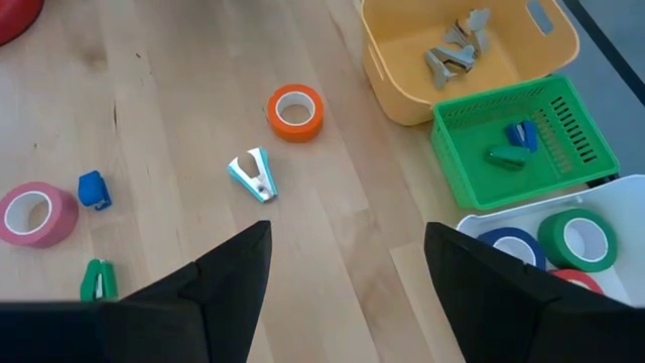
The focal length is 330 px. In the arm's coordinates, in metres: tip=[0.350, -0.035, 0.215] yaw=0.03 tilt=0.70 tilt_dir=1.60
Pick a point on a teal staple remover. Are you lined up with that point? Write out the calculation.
Teal staple remover: pixel (254, 174)
Where the gripper would land, going straight down: (330, 275)
Error right in the picture ~ -0.082 m
Error up in the picture ~ 0.105 m
Picture right, in the arm's axes = (cos(yaw), sin(yaw)) = (cos(0.03), sin(0.03)) = (1.000, 0.030)
Picture up, in the arm's axes = (-sin(yaw), cos(yaw)) = (-0.030, 1.000)
Move = error right * picture right + error up * picture up = -0.082 * (1.000, 0.030) + 0.105 * (-0.030, 1.000) = (-0.085, 0.103) m
New position = tip + move = (0.350, -0.035) + (-0.085, 0.103) = (0.265, 0.068) m
Length of the move = sqrt((-0.085)**2 + 0.103**2) = 0.134 m
Lined up (within 0.02 m)? 0.134 >= 0.02, so no
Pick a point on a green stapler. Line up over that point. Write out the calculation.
Green stapler: pixel (97, 280)
Where the gripper would land, going straight down: (330, 275)
Error right in the picture ~ -0.220 m
Error up in the picture ~ -0.007 m
Picture right, in the arm's axes = (cos(yaw), sin(yaw)) = (cos(0.03), sin(0.03)) = (1.000, 0.030)
Picture up, in the arm's axes = (-sin(yaw), cos(yaw)) = (-0.030, 1.000)
Move = error right * picture right + error up * picture up = -0.220 * (1.000, 0.030) + (-0.007) * (-0.030, 1.000) = (-0.220, -0.014) m
New position = tip + move = (0.350, -0.035) + (-0.220, -0.014) = (0.130, -0.049) m
Length of the move = sqrt((-0.220)**2 + (-0.014)**2) = 0.220 m
Lined up to begin with (within 0.02 m)? 0.220 >= 0.02, so no
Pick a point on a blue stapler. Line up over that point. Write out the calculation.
Blue stapler: pixel (92, 189)
Where the gripper would land, going straight down: (330, 275)
Error right in the picture ~ -0.241 m
Error up in the picture ~ 0.080 m
Picture right, in the arm's axes = (cos(yaw), sin(yaw)) = (cos(0.03), sin(0.03)) = (1.000, 0.030)
Picture up, in the arm's axes = (-sin(yaw), cos(yaw)) = (-0.030, 1.000)
Move = error right * picture right + error up * picture up = -0.241 * (1.000, 0.030) + 0.080 * (-0.030, 1.000) = (-0.243, 0.073) m
New position = tip + move = (0.350, -0.035) + (-0.243, 0.073) = (0.107, 0.038) m
Length of the move = sqrt((-0.243)**2 + 0.073**2) = 0.254 m
Lined up to begin with (within 0.02 m)? 0.254 >= 0.02, so no
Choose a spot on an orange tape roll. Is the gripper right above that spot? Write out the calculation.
Orange tape roll: pixel (294, 112)
Where the gripper would land, going straight down: (330, 275)
Error right in the picture ~ -0.041 m
Error up in the picture ~ 0.181 m
Picture right, in the arm's axes = (cos(yaw), sin(yaw)) = (cos(0.03), sin(0.03)) = (1.000, 0.030)
Picture up, in the arm's axes = (-sin(yaw), cos(yaw)) = (-0.030, 1.000)
Move = error right * picture right + error up * picture up = -0.041 * (1.000, 0.030) + 0.181 * (-0.030, 1.000) = (-0.046, 0.180) m
New position = tip + move = (0.350, -0.035) + (-0.046, 0.180) = (0.304, 0.145) m
Length of the move = sqrt((-0.046)**2 + 0.180**2) = 0.186 m
Lined up (within 0.02 m)? 0.186 >= 0.02, so no
